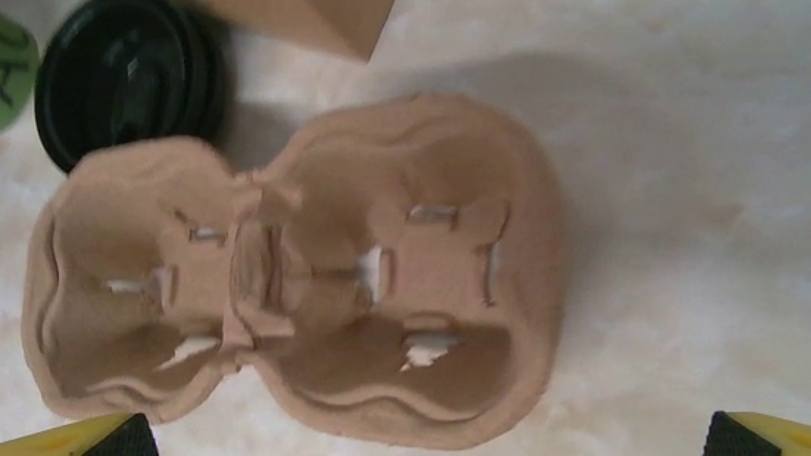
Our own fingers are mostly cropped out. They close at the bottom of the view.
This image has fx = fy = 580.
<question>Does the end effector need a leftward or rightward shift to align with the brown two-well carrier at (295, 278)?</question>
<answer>left</answer>
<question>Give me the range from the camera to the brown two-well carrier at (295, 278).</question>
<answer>20.7 cm</answer>
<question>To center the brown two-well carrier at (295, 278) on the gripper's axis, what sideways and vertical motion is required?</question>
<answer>left: 4.8 cm and down: 3.5 cm</answer>
